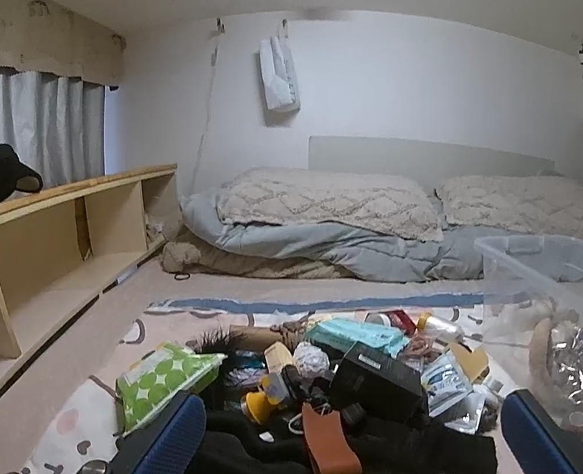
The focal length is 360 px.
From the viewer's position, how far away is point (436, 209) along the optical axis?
1068 mm

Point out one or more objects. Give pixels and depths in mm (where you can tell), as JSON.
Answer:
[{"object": "duvet", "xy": [331, 226], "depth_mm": 999}, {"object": "teal pack", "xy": [357, 336]}, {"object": "green dotted wipes pack", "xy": [163, 379], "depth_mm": 353}, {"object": "wooden shelf", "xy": [36, 238]}, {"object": "brown leather strap", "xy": [331, 445], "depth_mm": 308}, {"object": "black box", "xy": [377, 379], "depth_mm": 347}]

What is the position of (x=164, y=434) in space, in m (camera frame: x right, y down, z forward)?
(-0.037, 0.051, 0.082)

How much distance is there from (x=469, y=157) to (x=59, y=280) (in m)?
1.608

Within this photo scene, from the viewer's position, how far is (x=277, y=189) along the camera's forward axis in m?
1.104

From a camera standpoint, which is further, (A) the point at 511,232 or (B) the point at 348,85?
(B) the point at 348,85

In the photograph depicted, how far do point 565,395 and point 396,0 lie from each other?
1.388 meters

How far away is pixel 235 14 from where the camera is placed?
1.282 metres

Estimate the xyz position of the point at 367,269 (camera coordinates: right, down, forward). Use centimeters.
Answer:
(21.1, 9.1, 96.7)

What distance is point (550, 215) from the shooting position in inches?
38.04

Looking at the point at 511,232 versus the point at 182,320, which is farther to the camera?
the point at 511,232

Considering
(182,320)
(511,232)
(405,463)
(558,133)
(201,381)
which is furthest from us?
(558,133)

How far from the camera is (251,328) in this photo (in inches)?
21.77

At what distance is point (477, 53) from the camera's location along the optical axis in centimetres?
125.4

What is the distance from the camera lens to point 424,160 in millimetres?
1370

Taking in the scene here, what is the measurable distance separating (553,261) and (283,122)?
1.123 meters

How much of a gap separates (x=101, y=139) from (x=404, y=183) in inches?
48.56

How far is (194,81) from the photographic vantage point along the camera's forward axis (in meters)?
1.378
